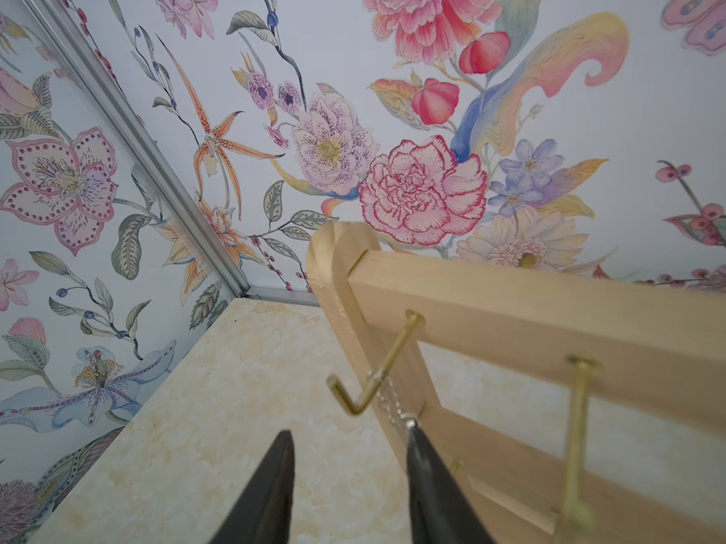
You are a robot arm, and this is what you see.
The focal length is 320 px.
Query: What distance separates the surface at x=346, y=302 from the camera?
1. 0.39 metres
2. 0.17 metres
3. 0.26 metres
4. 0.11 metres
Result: 4.
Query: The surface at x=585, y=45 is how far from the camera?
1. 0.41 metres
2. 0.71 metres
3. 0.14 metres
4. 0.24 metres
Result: 4.
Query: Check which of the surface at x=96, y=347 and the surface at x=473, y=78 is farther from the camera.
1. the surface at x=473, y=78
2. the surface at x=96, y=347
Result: 2.
